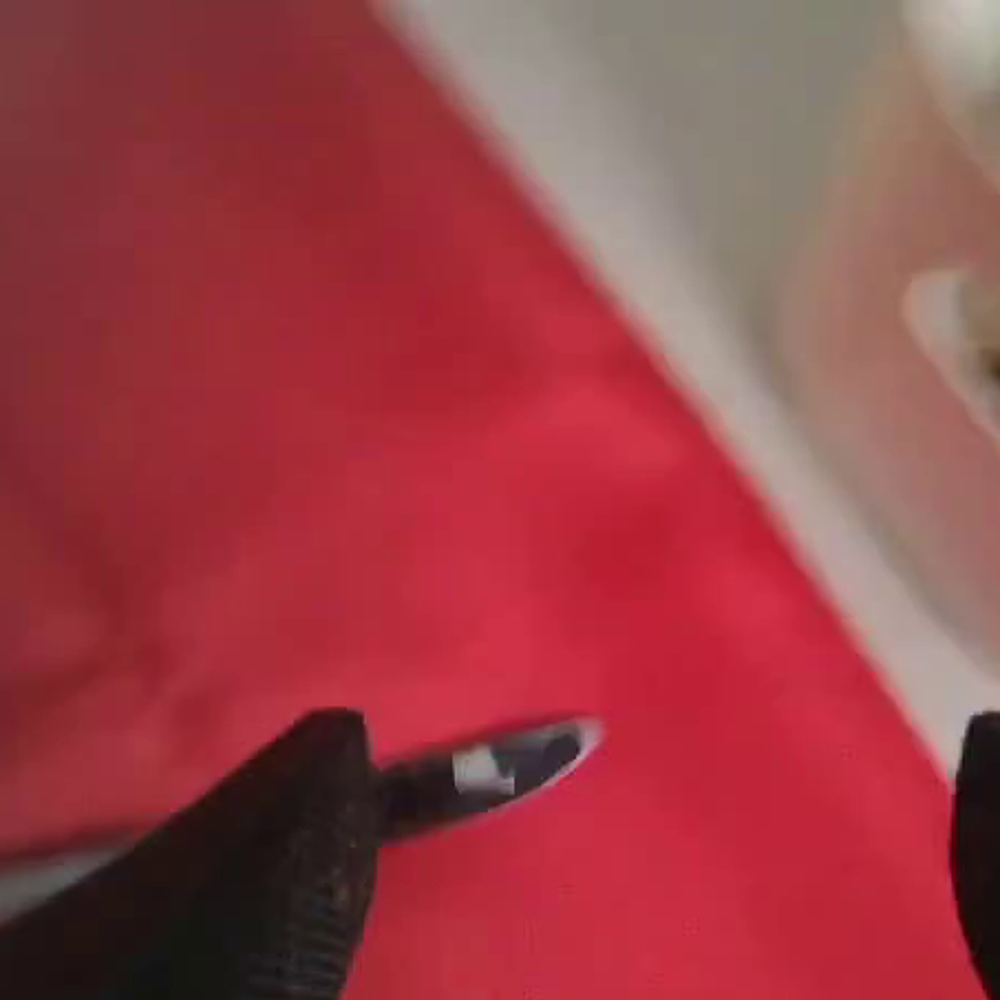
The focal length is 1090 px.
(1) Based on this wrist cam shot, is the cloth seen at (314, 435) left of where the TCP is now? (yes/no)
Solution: Yes.
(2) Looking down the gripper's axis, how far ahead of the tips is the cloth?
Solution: About 15.3 centimetres.
